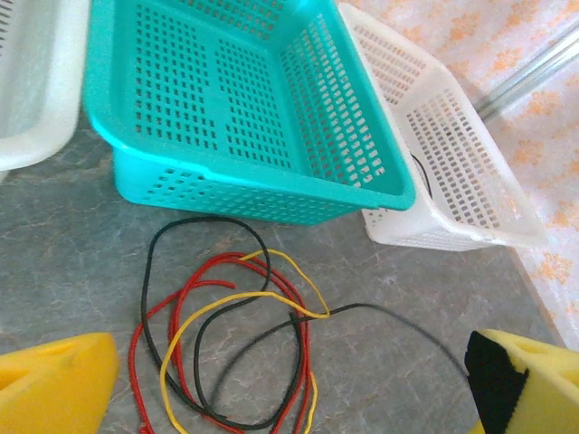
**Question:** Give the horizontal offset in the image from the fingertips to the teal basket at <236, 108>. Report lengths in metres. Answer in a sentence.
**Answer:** For the fingers to line up with the teal basket at <236, 108>, the hand should shift 0.061 m to the left.

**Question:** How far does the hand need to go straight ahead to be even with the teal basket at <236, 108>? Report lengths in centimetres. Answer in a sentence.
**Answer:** Along the gripper's pointing direction, the teal basket at <236, 108> lies ahead of the fingertips by 34.2 cm.

